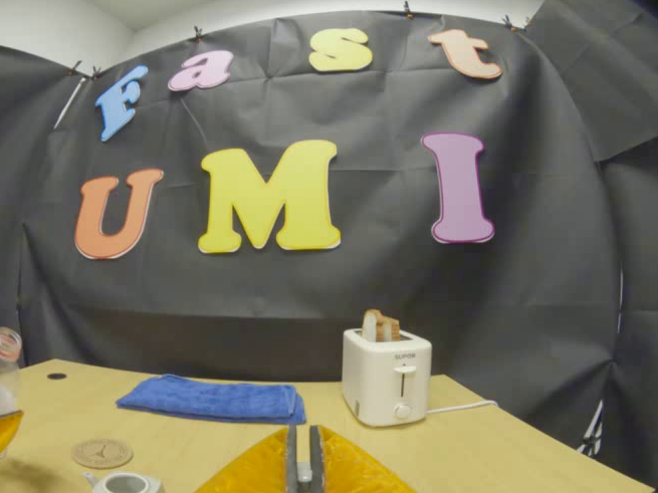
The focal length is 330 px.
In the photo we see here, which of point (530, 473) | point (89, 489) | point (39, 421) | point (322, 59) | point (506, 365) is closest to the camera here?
point (89, 489)

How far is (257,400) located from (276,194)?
1.828ft

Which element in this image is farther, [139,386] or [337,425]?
[139,386]

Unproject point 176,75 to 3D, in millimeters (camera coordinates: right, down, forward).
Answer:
(-521, -751, 981)

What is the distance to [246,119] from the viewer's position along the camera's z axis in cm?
89.3

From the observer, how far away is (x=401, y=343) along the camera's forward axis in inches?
20.99

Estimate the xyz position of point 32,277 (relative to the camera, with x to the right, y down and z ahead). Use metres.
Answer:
(-1.092, 0.060, 0.861)

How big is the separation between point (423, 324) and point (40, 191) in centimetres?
146.0

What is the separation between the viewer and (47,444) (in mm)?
273

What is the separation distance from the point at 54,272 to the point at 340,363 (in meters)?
1.00

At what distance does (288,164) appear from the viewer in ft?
2.77

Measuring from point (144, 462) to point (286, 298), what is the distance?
532mm

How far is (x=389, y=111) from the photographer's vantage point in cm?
84.3

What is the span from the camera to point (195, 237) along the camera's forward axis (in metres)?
0.84

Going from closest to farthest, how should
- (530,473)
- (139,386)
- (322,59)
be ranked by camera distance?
1. (530,473)
2. (139,386)
3. (322,59)

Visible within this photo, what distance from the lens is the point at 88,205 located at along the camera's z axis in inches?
35.51

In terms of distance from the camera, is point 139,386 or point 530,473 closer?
point 530,473

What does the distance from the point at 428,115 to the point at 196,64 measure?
0.83m

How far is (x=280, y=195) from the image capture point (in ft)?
2.73

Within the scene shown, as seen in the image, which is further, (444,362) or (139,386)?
(444,362)

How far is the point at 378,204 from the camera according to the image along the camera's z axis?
2.604ft

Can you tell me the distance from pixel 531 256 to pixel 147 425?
3.067 feet

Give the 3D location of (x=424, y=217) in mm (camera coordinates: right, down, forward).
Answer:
(226, -85, 769)
